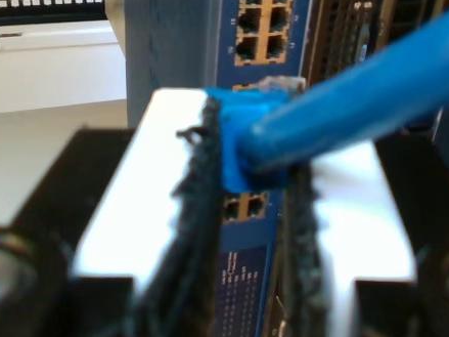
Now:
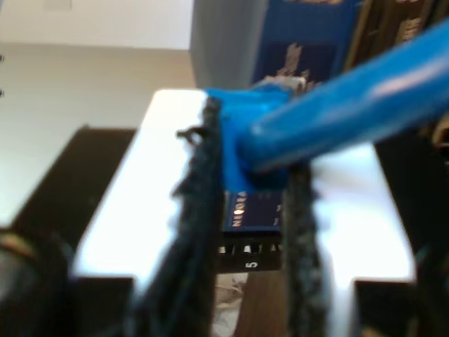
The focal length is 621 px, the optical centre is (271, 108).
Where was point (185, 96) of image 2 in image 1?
on the gripper
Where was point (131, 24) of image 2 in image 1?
[46, 86]
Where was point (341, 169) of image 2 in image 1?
moved
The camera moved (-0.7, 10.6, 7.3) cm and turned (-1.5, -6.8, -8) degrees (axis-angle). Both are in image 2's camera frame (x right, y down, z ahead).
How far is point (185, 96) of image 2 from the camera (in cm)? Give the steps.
Same point in image 1: it moves with the camera, so can't triangulate
Depth by eye ≈ 10.5 cm
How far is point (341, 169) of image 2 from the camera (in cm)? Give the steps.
Same point in image 1: it moved, so can't triangulate
Depth by eye ≈ 8.6 cm
